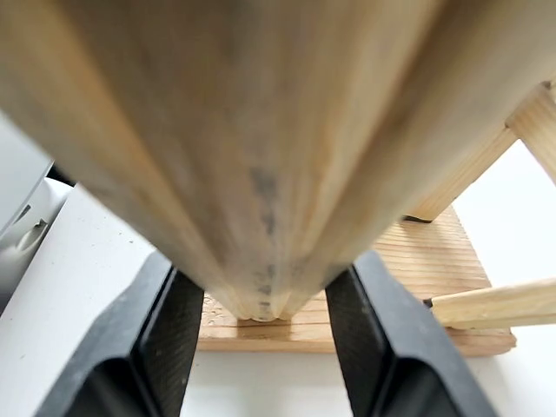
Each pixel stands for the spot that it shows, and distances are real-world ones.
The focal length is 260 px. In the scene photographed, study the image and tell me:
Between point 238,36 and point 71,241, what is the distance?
8.59 inches

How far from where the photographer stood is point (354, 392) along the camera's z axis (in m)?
0.068

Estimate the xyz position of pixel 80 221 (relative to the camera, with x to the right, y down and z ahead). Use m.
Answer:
(-0.148, -0.002, 0.202)

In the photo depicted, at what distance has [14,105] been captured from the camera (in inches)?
1.39

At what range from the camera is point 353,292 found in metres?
0.066

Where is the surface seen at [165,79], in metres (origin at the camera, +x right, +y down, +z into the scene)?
(-0.014, -0.018, 0.034)

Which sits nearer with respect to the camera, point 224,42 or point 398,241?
point 224,42

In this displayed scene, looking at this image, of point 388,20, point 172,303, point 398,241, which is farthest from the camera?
point 398,241

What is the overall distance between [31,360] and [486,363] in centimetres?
29.0

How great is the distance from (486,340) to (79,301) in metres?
0.264

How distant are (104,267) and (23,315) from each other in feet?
0.168

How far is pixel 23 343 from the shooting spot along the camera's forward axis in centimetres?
15.3

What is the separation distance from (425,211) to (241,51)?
232mm

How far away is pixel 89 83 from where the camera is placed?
0.033 metres

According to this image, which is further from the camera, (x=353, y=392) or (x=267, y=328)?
(x=267, y=328)

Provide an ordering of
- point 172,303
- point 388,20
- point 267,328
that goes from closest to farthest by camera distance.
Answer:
1. point 388,20
2. point 172,303
3. point 267,328

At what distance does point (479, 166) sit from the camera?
191mm

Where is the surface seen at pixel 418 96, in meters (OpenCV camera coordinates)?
(0.019, -0.017, 0.035)

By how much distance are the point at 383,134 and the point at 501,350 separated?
216 millimetres

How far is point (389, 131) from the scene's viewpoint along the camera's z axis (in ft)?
0.125

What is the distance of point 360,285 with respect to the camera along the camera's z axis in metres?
0.065

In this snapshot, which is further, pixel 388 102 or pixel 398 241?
pixel 398 241

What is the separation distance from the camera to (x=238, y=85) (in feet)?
0.112
